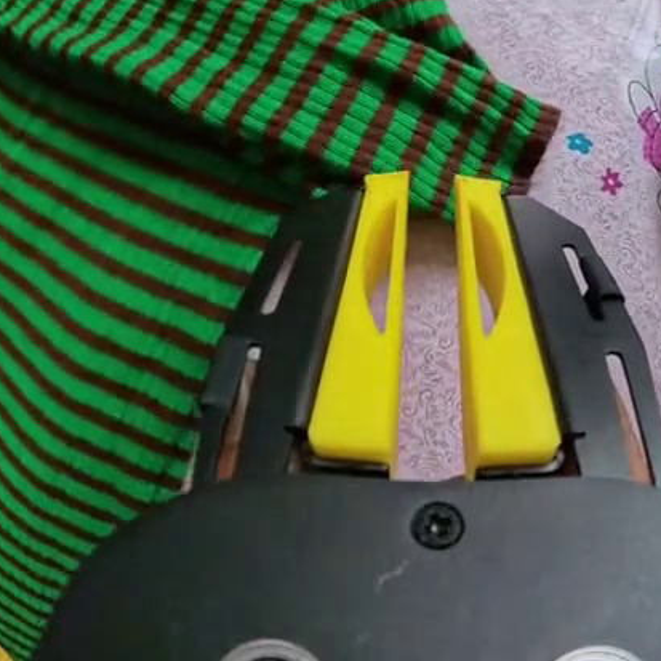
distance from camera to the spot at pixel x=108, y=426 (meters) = 0.218
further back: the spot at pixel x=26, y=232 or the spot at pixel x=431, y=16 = spot at pixel x=26, y=232
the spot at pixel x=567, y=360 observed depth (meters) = 0.070
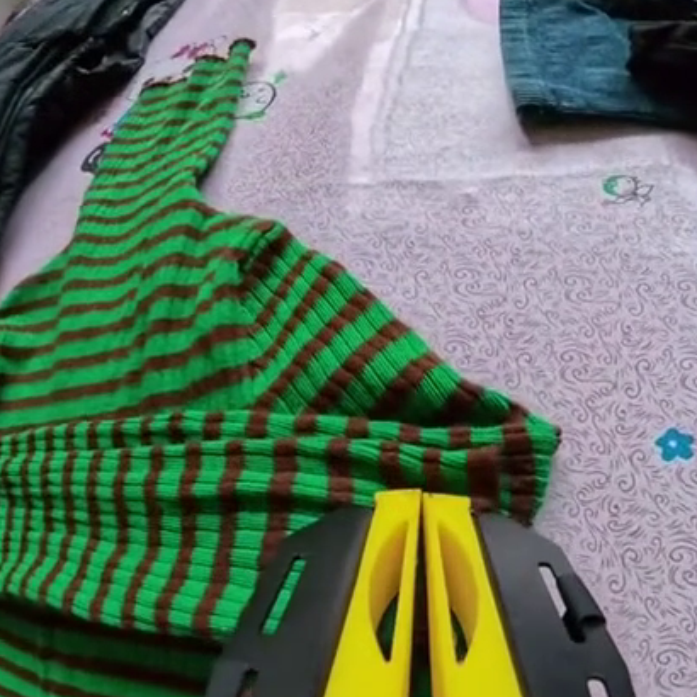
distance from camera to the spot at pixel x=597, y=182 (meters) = 0.205
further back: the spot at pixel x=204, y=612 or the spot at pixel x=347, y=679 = spot at pixel x=204, y=612
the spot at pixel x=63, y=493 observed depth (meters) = 0.197
